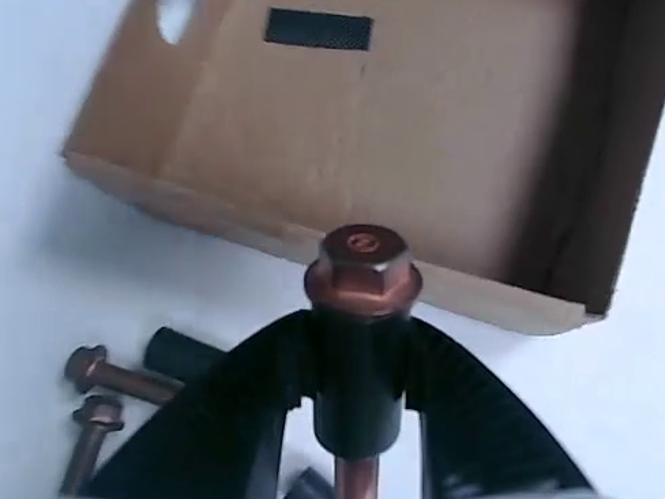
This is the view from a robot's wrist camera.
* **farther object (the spot at 495,128 | the spot at 630,149):** The spot at 495,128.
* **the spot at 151,398 z-depth:** 254 mm.
* **the spot at 296,153 vs the spot at 271,370 closest:** The spot at 271,370.
* **depth of the cardboard box @ 383,123:** 276 mm.
